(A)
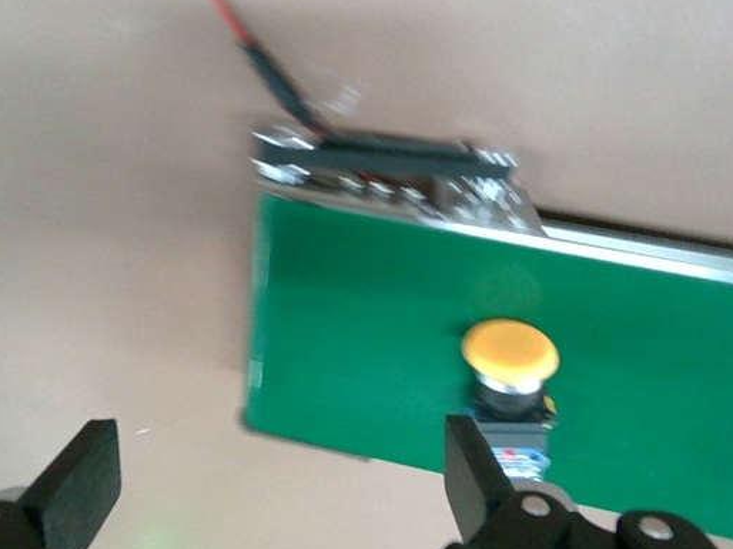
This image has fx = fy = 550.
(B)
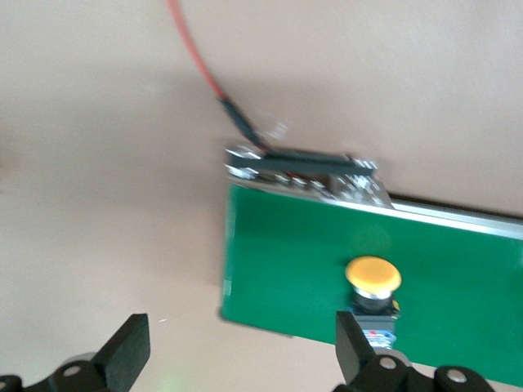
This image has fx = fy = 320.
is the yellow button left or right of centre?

right

